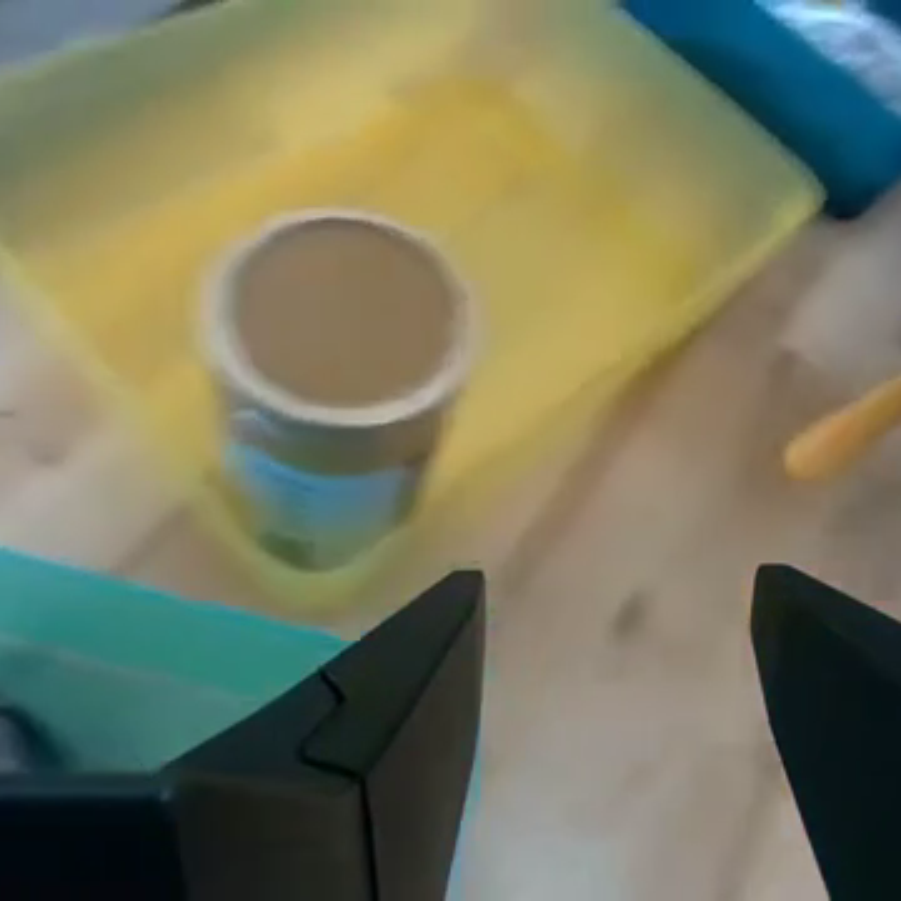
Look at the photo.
Input: State whether the yellow-orange handle appears left or right of the gripper.
Output: Right
Input: how much further forward from the fingertips to the yellow-orange handle
Output: 8.4 inches
